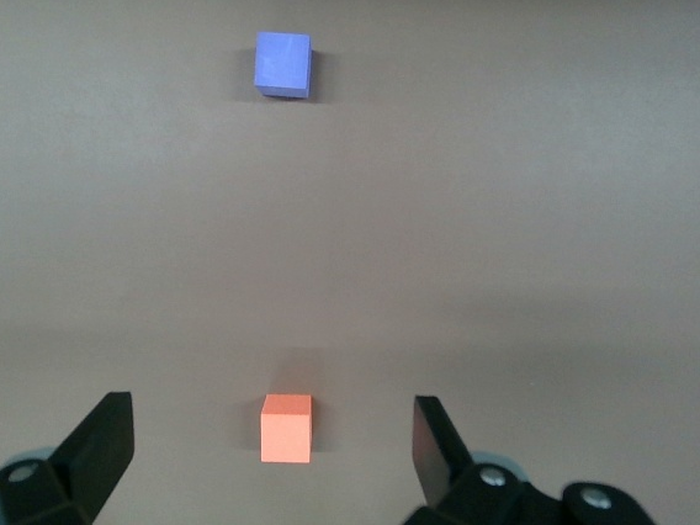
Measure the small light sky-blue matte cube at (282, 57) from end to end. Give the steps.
Real size ~ 7.1 cm
Edges: (280, 97), (284, 34)
Apparent size = sqrt((284 - 280)**2 + (97 - 34)**2) = 63 px
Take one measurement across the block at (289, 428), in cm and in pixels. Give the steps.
Real size ~ 6.3 cm
Edges: (260, 428), (311, 428)
Apparent size = 311 - 260 = 51 px
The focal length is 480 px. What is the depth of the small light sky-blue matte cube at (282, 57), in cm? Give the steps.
Distance from the camera = focal length * real size / apparent size = 480 * 7.1 / 63 = 54.1 cm
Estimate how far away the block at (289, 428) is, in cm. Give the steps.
Distance from the camera = focal length * real size / apparent size = 480 * 6.3 / 51 = 59.3 cm
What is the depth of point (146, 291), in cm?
63.5
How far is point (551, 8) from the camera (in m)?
0.580
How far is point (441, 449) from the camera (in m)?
0.117
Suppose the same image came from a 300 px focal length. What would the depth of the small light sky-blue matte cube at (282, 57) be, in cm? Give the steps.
Distance from the camera = focal length * real size / apparent size = 300 * 7.1 / 63 = 33.8 cm
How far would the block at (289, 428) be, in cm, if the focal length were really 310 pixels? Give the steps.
Distance from the camera = focal length * real size / apparent size = 310 * 6.3 / 51 = 38.3 cm
